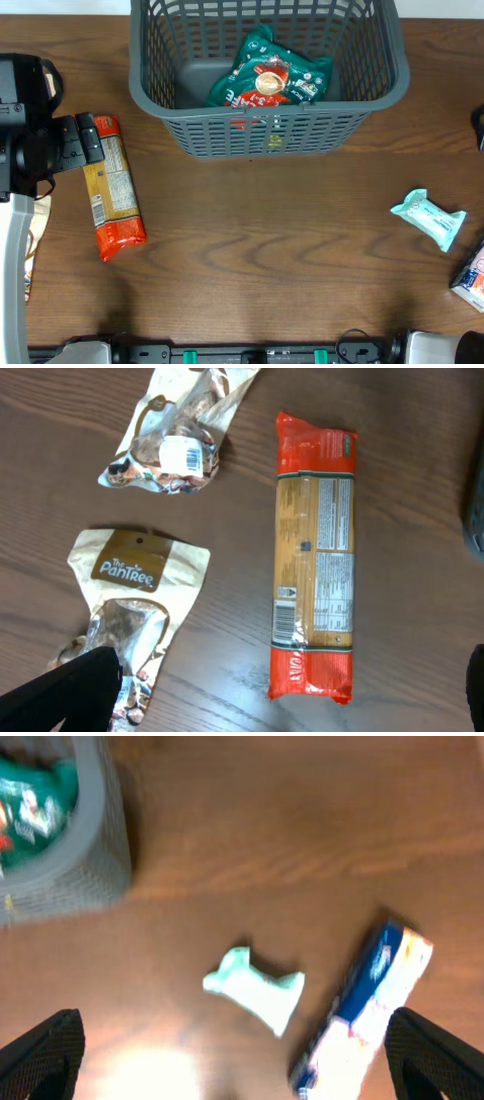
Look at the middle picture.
Can you measure pixel x=302, y=404 to the crumpled foil pouch @ x=177, y=429 in inches? Answer: 6 inches.
In the actual world, pixel x=105, y=683 is how far from pixel x=391, y=514 in inches? Answer: 13 inches.
What distance separates the crumpled foil pouch @ x=177, y=429 from the camera in inches? Answer: 14 inches.
quick q: pixel x=105, y=683 farther from cam than pixel x=145, y=663? Answer: No.
Depth reading at pixel x=247, y=429 in inches? Answer: 15 inches.
What's the as-the-crow-flies distance from pixel x=293, y=491 to pixel x=324, y=574 in inches? Answer: 4 inches.
